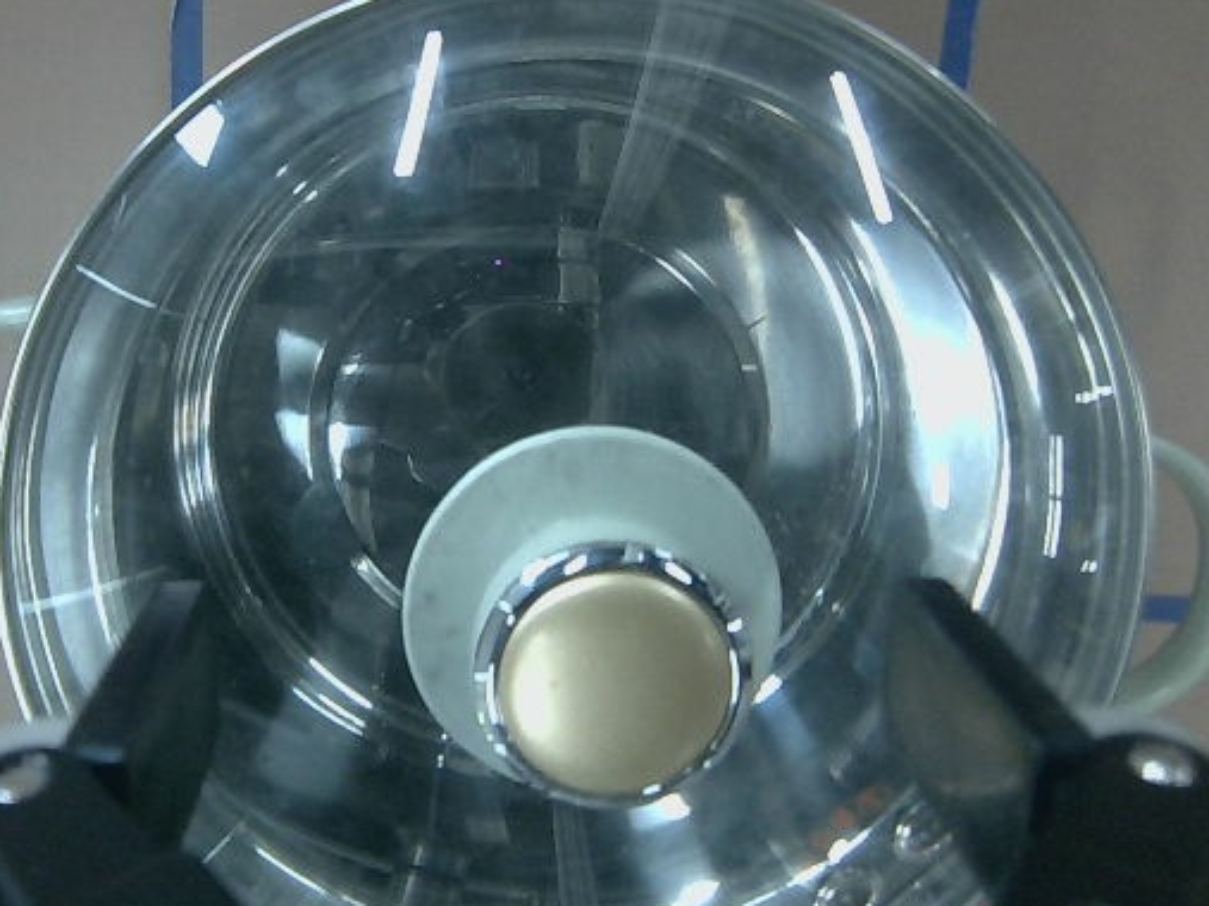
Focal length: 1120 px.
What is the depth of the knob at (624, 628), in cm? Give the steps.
Real size ≈ 6.2 cm
Endpoints: (429, 518), (747, 698)
Size in pixels = √((747 - 429)² + (698 - 518)²) = 365 px
Depth = focal length × real size / size in pixels = 1120 × 6.2 / 365 = 19.0 cm
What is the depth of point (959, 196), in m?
0.228
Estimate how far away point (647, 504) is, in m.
0.188
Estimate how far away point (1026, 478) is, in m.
0.241
